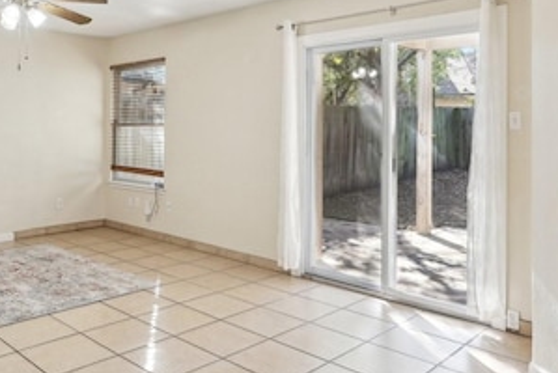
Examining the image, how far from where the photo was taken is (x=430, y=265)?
4.67 meters

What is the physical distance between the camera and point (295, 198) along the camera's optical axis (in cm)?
498

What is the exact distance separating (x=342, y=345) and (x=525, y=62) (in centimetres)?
224

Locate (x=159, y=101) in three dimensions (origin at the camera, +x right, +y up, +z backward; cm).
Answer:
(-151, 107, -629)

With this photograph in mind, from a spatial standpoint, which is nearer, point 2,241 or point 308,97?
point 308,97

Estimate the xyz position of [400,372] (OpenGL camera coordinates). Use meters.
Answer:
(0.66, -1.05, -3.30)

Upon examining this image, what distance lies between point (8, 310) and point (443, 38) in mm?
3932

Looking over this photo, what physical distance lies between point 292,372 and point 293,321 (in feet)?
2.65

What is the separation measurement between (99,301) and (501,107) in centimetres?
328

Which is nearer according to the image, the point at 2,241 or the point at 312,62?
the point at 312,62

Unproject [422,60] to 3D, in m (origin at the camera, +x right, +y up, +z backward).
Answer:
(1.11, 1.03, -4.37)

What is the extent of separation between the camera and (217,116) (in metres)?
5.63

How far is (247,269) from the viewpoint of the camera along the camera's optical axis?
530cm

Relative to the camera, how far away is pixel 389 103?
4483 millimetres

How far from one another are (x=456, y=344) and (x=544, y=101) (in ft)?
5.43

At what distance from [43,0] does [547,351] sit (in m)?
3.95

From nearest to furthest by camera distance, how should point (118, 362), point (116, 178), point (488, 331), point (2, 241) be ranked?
point (118, 362), point (488, 331), point (2, 241), point (116, 178)

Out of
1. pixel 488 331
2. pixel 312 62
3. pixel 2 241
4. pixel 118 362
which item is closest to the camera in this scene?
pixel 118 362

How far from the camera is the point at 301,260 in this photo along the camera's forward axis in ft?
16.6

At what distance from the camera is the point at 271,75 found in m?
5.13

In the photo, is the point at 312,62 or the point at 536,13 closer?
the point at 536,13

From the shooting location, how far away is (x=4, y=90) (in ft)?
18.9

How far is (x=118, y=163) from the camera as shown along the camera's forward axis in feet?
22.8
